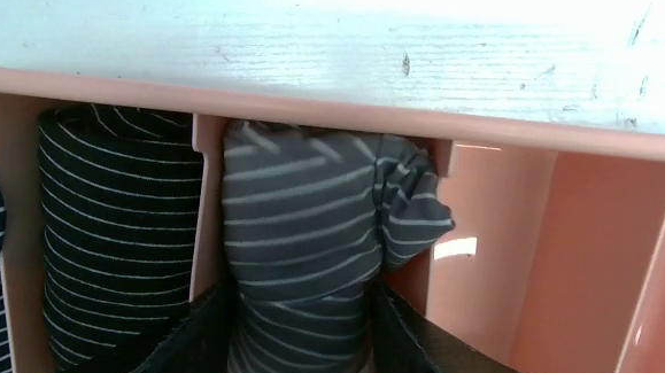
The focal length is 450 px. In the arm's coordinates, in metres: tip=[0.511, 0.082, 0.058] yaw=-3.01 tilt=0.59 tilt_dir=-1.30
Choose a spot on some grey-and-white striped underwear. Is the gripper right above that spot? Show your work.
Grey-and-white striped underwear: at (327, 209)
Going straight down, the gripper lands at: (302, 284)
Offset right in the image: about 0.009 m
Offset up in the image: about 0.031 m
Image right, in the arm's axes = (cos(yaw), sin(yaw)) = (cos(-3.01), sin(-3.01)) = (-0.991, -0.131)
Image up, in the arm's axes = (-sin(yaw), cos(yaw)) = (0.131, -0.991)
Move = offset right * image right + offset up * image up = 0.009 * (-0.991, -0.131) + 0.031 * (0.131, -0.991) = (-0.005, -0.032) m
Goal = tip + move = (0.511, 0.082) + (-0.005, -0.032) = (0.506, 0.050) m
Distance to move = sqrt((-0.005)^2 + (-0.032)^2) = 0.032 m
Lined up (within 0.02 m)? 0.032 >= 0.02, so no
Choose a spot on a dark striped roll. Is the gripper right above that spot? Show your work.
Dark striped roll: at (121, 169)
Going straight down, the gripper lands at: (302, 284)
Offset right in the image: about -0.052 m
Offset up in the image: about 0.039 m
Image right, in the arm's axes = (cos(yaw), sin(yaw)) = (cos(-3.01), sin(-3.01)) = (-0.991, -0.131)
Image up, in the arm's axes = (-sin(yaw), cos(yaw)) = (0.131, -0.991)
Move = offset right * image right + offset up * image up = -0.052 * (-0.991, -0.131) + 0.039 * (0.131, -0.991) = (0.057, -0.032) m
Goal = tip + move = (0.511, 0.082) + (0.057, -0.032) = (0.568, 0.050) m
Distance to move = sqrt(0.057^2 + (-0.032)^2) = 0.065 m
Lined up (within 0.02 m)? 0.065 >= 0.02, so no
